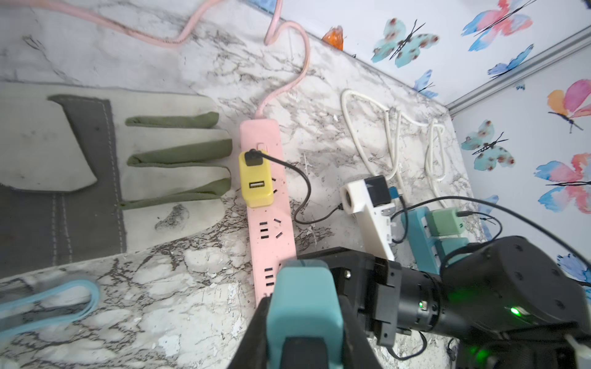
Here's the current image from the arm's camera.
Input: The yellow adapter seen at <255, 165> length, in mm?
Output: 44 millimeters.
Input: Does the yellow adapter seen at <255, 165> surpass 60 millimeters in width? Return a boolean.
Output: False
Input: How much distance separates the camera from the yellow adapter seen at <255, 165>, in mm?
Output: 179 millimeters.
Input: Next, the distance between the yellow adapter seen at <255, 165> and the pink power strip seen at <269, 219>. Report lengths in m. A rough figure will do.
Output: 0.06 meters.
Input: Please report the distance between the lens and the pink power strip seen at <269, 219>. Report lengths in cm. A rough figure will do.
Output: 21 centimeters.
